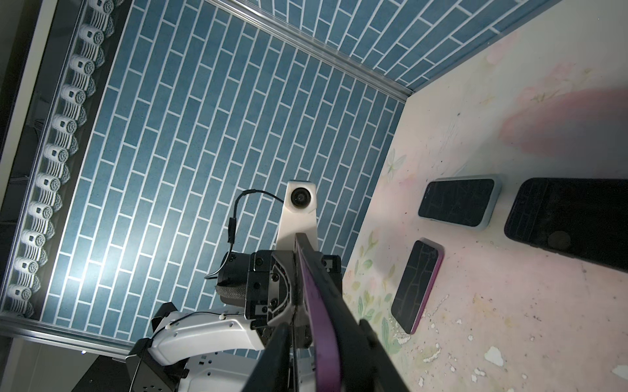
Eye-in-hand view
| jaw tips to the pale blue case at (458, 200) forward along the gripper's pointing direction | 261 millimeters |
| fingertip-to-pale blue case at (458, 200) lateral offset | right 231 millimeters |
